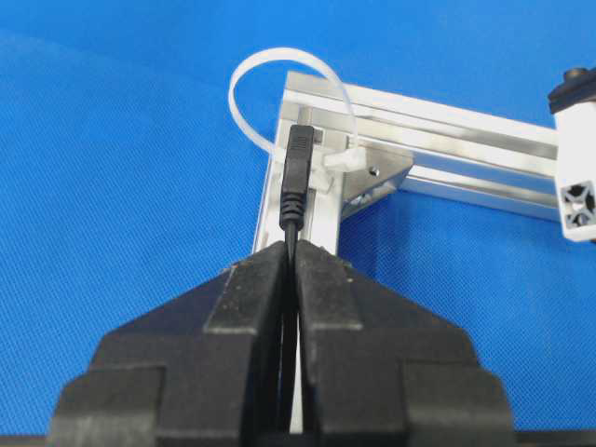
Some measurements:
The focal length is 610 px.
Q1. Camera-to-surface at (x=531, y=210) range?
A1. 27.1 centimeters

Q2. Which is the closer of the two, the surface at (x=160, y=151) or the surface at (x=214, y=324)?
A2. the surface at (x=214, y=324)

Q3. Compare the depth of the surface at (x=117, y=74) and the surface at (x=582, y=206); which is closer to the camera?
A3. the surface at (x=582, y=206)

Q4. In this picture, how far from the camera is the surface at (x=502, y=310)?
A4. 24.9 centimeters

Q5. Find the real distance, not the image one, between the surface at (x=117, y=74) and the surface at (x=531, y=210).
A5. 19.7 centimeters

